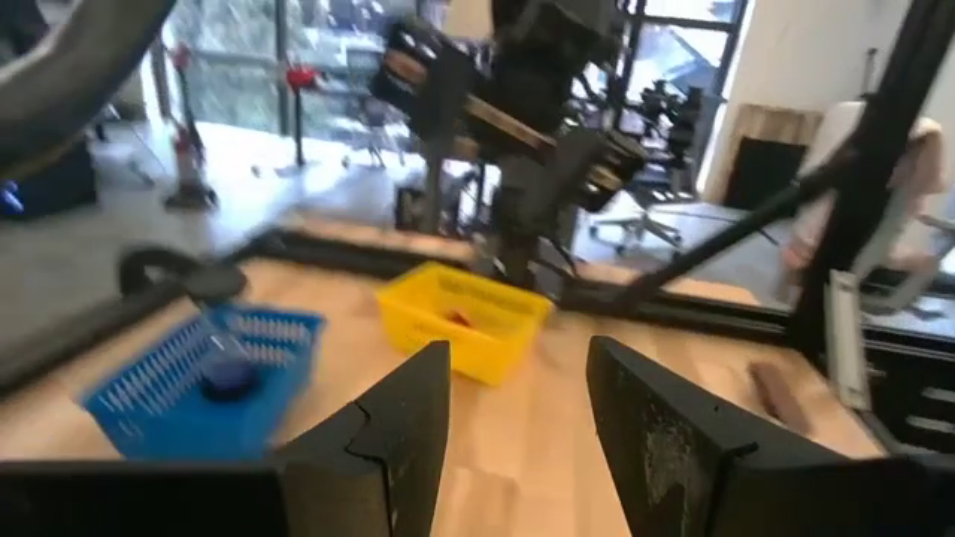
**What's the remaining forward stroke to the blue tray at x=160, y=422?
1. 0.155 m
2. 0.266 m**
1

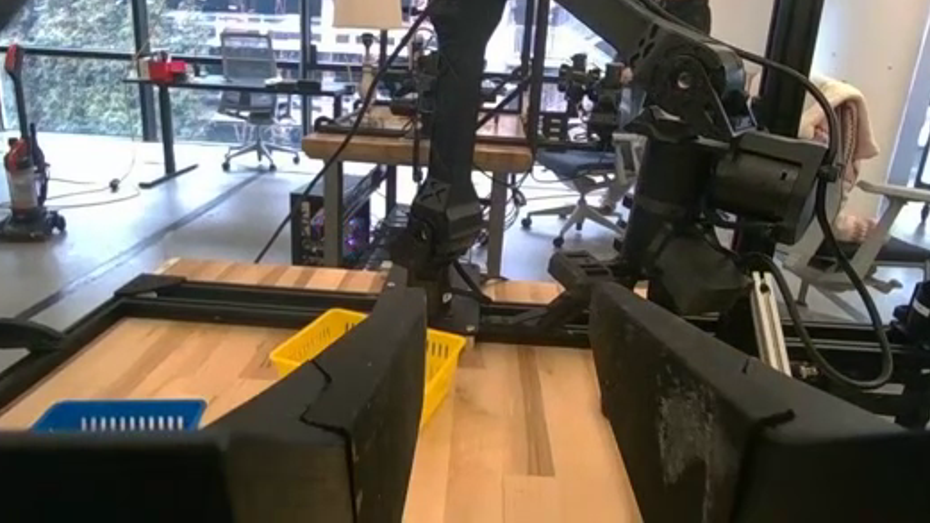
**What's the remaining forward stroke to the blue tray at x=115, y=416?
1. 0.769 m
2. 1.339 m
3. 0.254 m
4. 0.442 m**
3

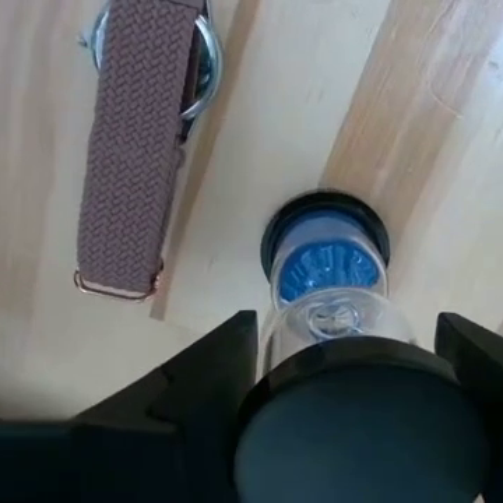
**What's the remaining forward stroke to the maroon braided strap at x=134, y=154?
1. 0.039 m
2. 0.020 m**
1

